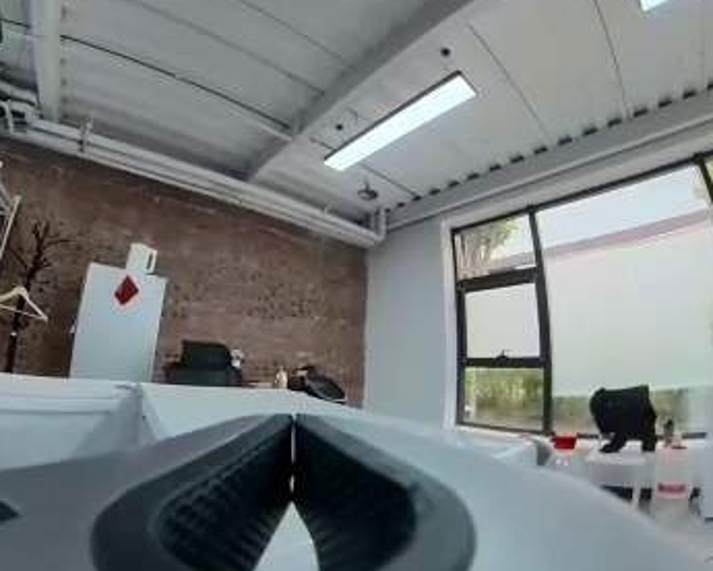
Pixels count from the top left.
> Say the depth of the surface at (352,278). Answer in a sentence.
Its depth is about 3.81 m.
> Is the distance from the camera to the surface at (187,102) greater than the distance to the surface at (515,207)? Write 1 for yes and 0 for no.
0
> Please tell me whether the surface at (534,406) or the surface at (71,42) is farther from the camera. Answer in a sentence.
The surface at (534,406) sits farther back.
